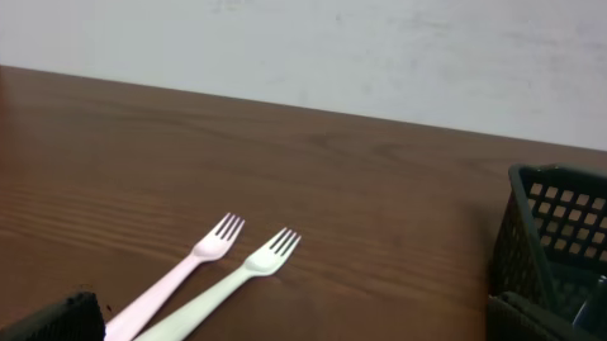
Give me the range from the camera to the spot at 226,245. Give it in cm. Approx. 34.5cm
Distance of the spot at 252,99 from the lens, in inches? Approx. 24.8in
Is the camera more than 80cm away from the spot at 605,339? No
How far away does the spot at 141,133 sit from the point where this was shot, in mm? Approx. 499mm
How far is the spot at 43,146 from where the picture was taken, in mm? Approx. 447mm
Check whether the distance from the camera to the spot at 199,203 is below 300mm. No
